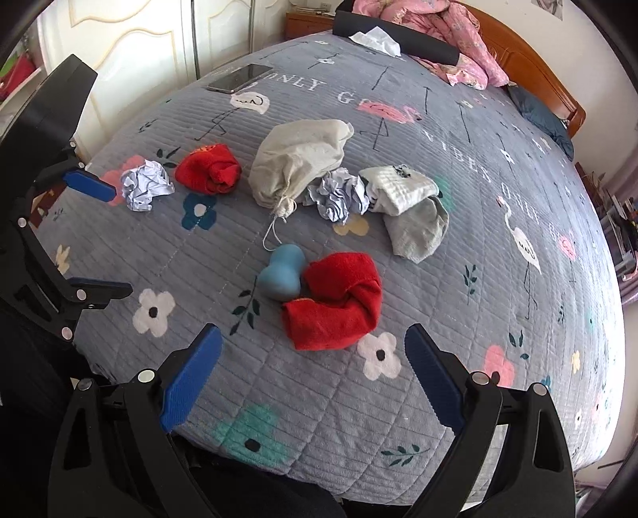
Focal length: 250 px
In camera coordinates, the spot at pixel x=117, y=270 has a depth of 21.9 centimeters.
From the camera's viewpoint, the closer of the spot at pixel x=368, y=276 and the spot at pixel x=148, y=208 is the spot at pixel x=368, y=276.
In this photo, of the spot at pixel x=388, y=286 and the spot at pixel x=330, y=293, the one closer to the camera is the spot at pixel x=330, y=293.
